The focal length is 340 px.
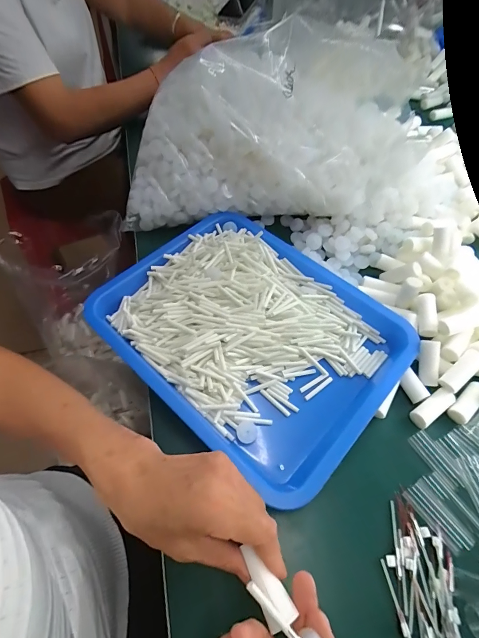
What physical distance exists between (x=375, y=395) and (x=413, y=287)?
0.489 feet

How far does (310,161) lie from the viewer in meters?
0.455

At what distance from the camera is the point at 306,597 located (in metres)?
0.217

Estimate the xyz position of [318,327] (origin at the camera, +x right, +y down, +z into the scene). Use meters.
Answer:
(0.094, 0.010, 0.403)

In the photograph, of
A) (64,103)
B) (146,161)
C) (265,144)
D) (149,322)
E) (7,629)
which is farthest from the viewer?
(64,103)

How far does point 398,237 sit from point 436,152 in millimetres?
200

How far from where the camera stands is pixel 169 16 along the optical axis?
2.638 feet

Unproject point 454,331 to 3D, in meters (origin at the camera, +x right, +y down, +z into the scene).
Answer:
(0.241, 0.014, 0.378)

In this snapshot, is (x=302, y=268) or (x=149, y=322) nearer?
(x=149, y=322)

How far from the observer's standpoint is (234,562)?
0.762 feet

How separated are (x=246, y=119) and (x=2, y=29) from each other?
43.6 cm

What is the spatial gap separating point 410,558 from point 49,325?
0.975 meters

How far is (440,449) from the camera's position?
34.3 cm

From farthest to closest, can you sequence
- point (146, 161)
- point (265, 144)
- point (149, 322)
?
point (146, 161)
point (265, 144)
point (149, 322)

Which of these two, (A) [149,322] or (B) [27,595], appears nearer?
(B) [27,595]

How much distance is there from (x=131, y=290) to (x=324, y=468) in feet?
1.005

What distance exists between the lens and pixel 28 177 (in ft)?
2.630

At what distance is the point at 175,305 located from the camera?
0.403 metres

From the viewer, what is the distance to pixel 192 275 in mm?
430

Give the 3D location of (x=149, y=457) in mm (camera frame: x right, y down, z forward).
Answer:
(-69, 107, 259)

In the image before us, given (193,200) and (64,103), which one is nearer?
(193,200)

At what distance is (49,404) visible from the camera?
0.979 ft

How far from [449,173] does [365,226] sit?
0.697 ft
